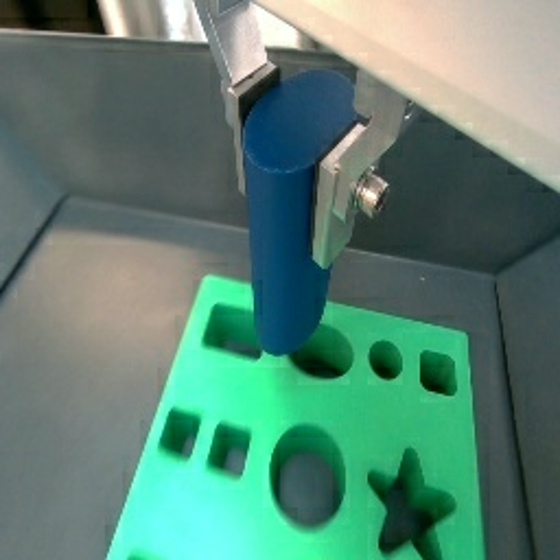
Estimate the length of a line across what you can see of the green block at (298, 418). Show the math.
Real span ≈ 23.2 cm
Edges: (156, 418), (471, 418)
Span in the image = 471 - 156 = 315 px
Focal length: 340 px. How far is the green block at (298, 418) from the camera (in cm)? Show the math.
Distance = focal length * real span / span in the image = 340 * 23.2 / 315 = 25.0 cm
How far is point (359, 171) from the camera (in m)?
0.110
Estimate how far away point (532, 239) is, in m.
0.325
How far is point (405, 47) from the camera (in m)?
0.073
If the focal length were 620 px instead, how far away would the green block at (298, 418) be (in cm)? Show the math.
Distance = focal length * real span / span in the image = 620 * 23.2 / 315 = 45.7 cm
